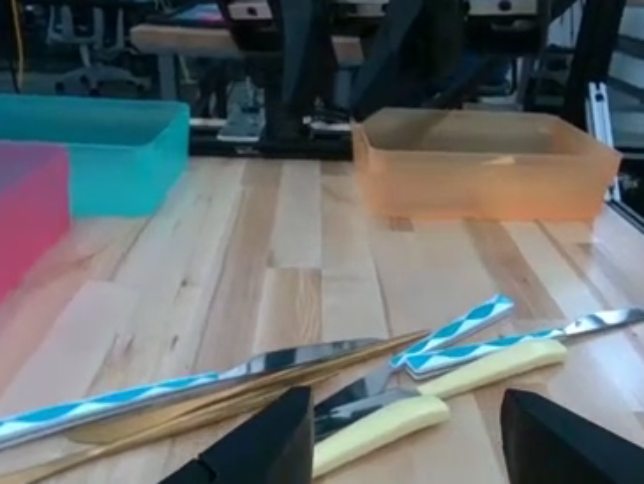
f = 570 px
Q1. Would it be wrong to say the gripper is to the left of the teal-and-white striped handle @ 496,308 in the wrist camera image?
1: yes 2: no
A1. 2: no

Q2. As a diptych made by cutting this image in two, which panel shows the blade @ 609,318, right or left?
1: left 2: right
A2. 2: right

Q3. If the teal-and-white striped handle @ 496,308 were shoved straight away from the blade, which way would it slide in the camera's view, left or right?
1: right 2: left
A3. 2: left

